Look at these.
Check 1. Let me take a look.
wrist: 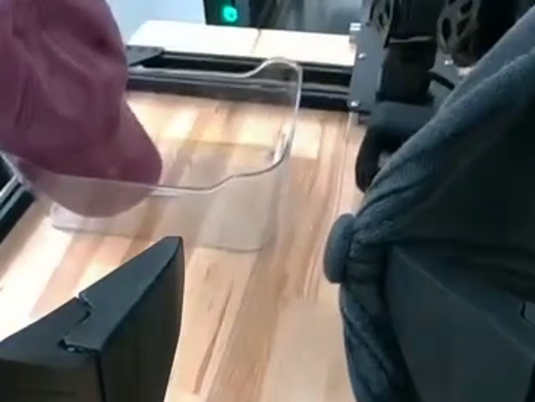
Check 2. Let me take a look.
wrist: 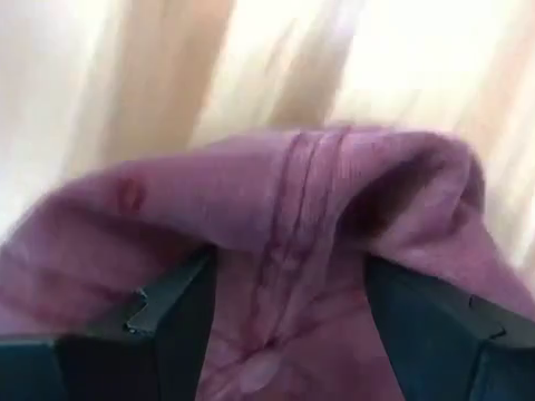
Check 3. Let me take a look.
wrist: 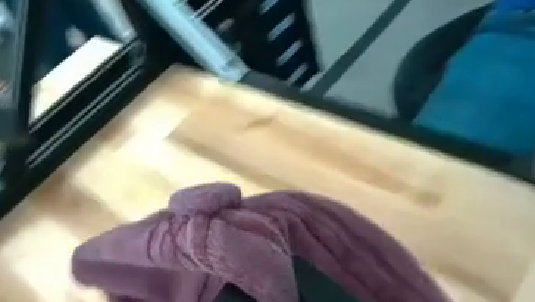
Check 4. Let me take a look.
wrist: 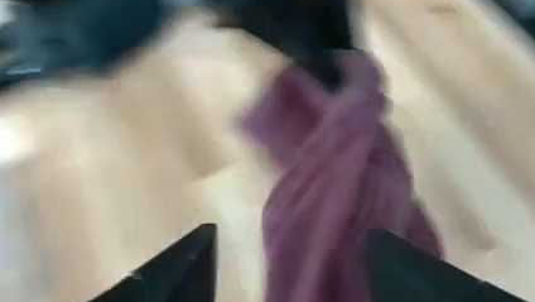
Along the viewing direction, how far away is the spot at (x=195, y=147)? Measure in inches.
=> ~14 in.
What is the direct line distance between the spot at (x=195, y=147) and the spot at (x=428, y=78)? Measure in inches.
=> ~8 in.
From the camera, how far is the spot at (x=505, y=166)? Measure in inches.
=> ~13 in.
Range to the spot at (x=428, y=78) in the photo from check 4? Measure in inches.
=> ~14 in.
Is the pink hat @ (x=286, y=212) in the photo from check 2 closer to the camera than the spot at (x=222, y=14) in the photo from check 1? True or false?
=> True.
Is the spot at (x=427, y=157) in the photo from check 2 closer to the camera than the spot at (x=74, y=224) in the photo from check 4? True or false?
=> True.
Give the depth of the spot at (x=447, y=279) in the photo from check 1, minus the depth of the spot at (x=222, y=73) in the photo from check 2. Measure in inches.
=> -2 in.
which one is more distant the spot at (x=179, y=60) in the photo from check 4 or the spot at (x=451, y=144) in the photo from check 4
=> The spot at (x=179, y=60) in the photo from check 4.
